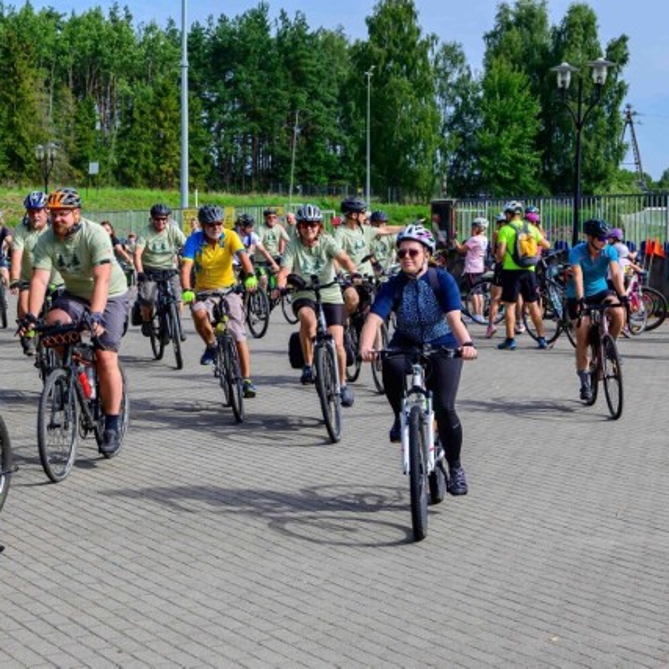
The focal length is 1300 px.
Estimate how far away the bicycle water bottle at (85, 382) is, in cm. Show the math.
Edge pixels: (80, 370), (91, 398)
Actual span ~ 20.5 cm
Apparent span = sqrt((91 - 80)**2 + (398 - 370)**2) = 30 px
Distance = focal length * actual span / apparent span = 1300 * 20.5 / 30 = 888.3 cm
